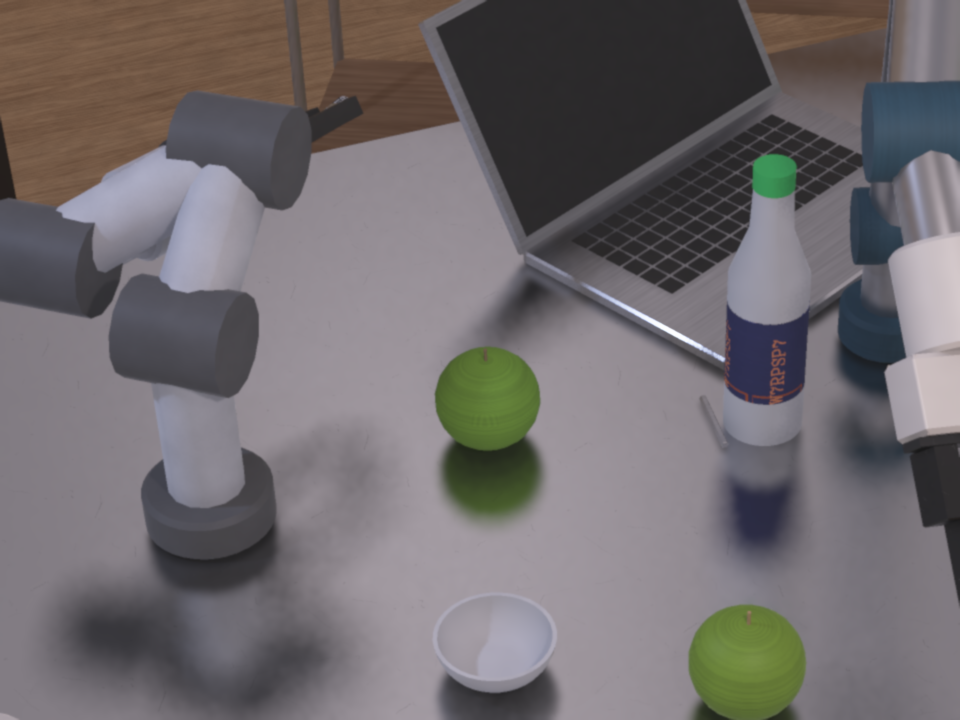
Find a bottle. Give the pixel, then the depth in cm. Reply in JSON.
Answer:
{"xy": [767, 315], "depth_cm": 166.2}

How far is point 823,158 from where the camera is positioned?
201.7cm

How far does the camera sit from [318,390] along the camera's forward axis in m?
1.810

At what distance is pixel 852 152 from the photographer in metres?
2.024

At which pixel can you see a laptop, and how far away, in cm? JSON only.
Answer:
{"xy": [643, 149], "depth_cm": 200.7}

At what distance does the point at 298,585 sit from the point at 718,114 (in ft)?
2.173

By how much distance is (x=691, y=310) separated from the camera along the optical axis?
1.853 m

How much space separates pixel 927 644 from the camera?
1.569m

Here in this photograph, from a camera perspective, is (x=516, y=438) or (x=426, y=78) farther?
(x=426, y=78)

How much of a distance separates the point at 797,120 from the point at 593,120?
0.685ft

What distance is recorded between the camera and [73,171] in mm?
3575

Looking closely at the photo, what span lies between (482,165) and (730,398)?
320 mm

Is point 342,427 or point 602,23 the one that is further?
point 602,23

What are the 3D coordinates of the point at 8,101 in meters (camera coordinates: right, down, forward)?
(-0.763, -0.418, 3.745)

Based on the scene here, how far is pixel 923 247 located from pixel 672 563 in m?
0.394

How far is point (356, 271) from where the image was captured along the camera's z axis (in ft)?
6.343

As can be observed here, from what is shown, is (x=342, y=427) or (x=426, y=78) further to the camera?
(x=426, y=78)

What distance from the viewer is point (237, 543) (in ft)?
5.433

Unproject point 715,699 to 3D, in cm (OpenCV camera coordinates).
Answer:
(15.2, 21.9, 149.1)
